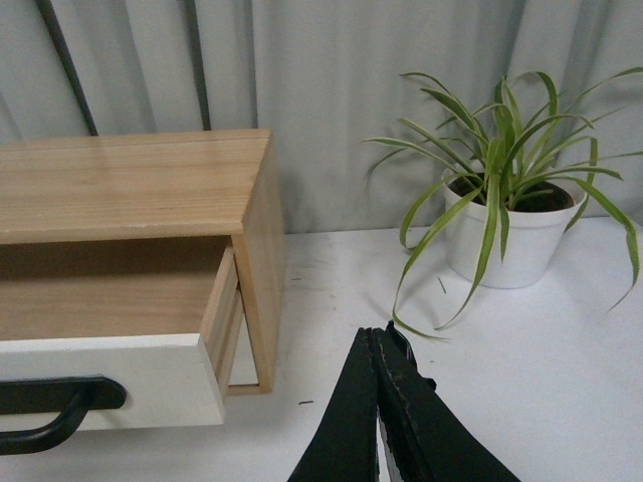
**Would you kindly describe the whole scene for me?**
A small wooden cabinet with an open, white-fronted drawer stands on the left of a white surface. A leafy green plant in a white pot sits on the right, and a pale grey curtain hangs behind them. Dark gripper parts reach in from the bottom edge.

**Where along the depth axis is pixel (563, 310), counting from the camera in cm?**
Around 53.1 centimeters.

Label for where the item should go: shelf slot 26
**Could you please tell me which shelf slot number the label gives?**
Shelf slot 26

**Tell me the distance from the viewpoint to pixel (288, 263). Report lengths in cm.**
Around 64.8 centimeters.

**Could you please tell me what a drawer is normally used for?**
A drawer is normally used for storing things and keeping them out of the way.

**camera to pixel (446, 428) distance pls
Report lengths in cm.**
Around 6.6 centimeters.

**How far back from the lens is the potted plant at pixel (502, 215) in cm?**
Around 48.4 centimeters.

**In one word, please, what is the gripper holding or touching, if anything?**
Nothing

